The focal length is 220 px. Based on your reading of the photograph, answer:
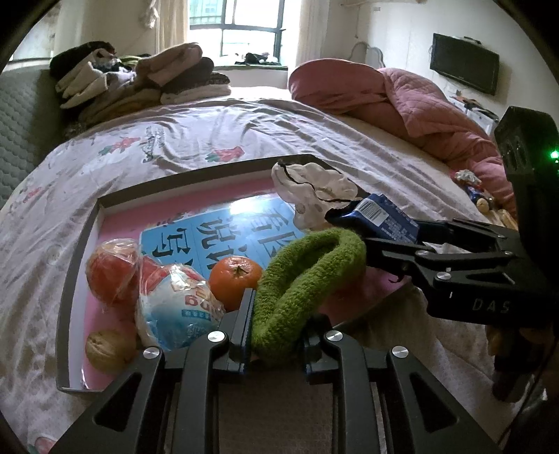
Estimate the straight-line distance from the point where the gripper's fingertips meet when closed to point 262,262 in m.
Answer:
0.054

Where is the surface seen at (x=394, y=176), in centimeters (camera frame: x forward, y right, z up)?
(33.1, 21.0, 11.2)

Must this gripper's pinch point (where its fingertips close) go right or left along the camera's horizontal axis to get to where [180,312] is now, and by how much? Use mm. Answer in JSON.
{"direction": "left", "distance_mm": 46}

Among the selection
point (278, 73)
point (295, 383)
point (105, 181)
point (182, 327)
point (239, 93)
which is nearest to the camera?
point (182, 327)

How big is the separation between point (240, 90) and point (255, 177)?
1.214 metres

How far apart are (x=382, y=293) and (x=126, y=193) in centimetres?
29.8

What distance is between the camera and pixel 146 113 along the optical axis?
1.897 ft

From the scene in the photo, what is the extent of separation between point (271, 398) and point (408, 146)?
0.726 metres

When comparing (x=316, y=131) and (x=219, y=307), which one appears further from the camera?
(x=316, y=131)

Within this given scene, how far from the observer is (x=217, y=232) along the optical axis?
20.4 cm

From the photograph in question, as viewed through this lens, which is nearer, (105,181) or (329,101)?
(105,181)

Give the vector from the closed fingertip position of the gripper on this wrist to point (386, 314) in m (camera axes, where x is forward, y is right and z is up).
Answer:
(0.019, 0.089, -0.025)

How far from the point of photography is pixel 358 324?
138mm

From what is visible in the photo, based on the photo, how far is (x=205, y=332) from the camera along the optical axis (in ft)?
0.316

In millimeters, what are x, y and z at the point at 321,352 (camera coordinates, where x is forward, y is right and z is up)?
(73, 17, -43)

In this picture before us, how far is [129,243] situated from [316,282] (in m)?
0.127

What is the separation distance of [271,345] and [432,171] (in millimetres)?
545

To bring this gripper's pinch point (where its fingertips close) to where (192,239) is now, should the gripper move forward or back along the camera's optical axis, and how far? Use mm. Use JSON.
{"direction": "forward", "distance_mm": 66}

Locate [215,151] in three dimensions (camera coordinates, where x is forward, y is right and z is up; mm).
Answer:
(359, -110, 161)

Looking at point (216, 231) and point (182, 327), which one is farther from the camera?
point (216, 231)

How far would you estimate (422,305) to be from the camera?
153mm

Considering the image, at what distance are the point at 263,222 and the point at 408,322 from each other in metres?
0.167

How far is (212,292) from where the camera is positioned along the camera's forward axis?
0.126 m

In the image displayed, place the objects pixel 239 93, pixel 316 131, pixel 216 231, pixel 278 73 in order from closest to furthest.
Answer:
pixel 216 231 < pixel 316 131 < pixel 239 93 < pixel 278 73

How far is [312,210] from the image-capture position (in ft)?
0.557

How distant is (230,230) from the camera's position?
208mm

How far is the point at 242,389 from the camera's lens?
10.7cm
